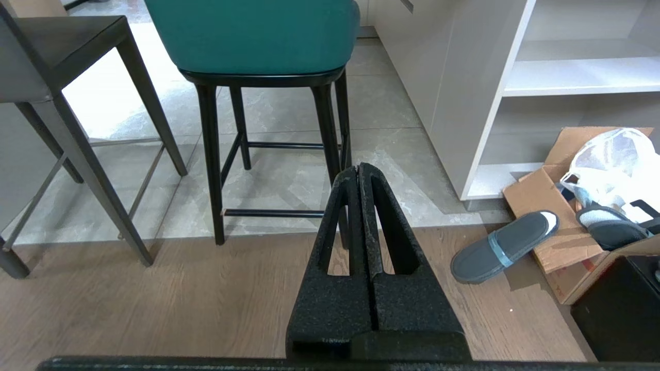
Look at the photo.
1. Estimate how far from the lens the teal stool at pixel [257, 31] is.
58 cm.
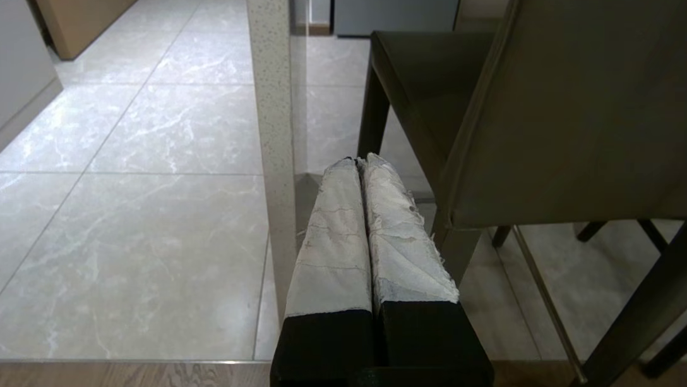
2. Estimate how far from the lens the grey stool at pixel [580, 106] is.
32 cm.
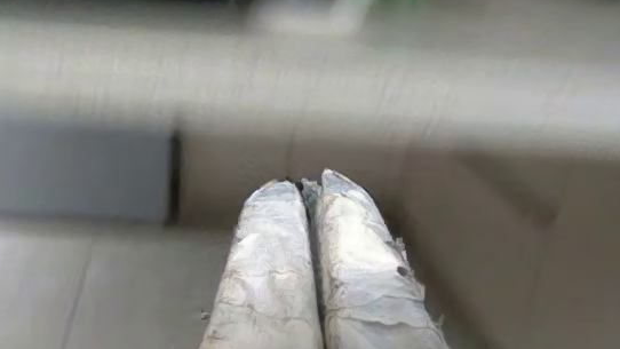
3. Estimate how far from the lens the spot at [287, 25] is.
61 cm.
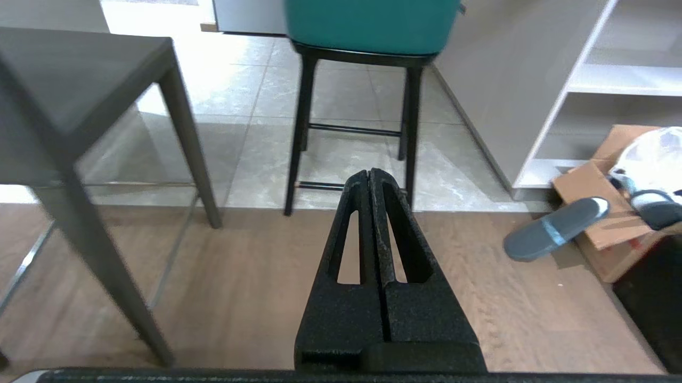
4. Estimate how far from the lens the grey stool at pixel [80, 80] is.
50 cm.
